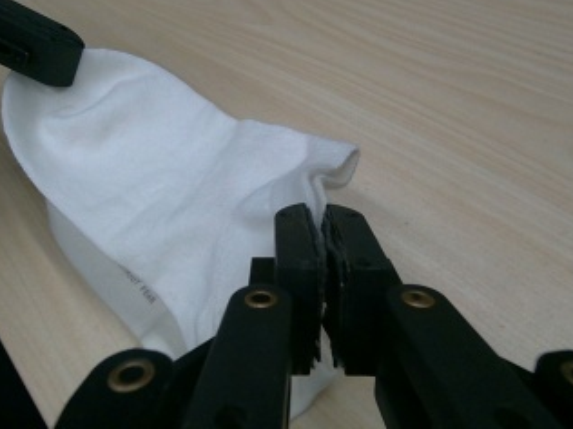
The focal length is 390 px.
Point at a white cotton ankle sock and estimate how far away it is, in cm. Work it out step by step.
Pixel: (167, 180)
Edges: (107, 304), (194, 92)
Size in pixels = √((194 − 107)² + (304 − 92)²) = 229 px
True size ≈ 10.4 cm
Distance from the camera = focal length × true size ÷ size in pixels = 390 × 10.4 ÷ 229 = 17.7 cm
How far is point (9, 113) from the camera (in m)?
0.175
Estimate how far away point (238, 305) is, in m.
0.069
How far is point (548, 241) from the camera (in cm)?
16.4
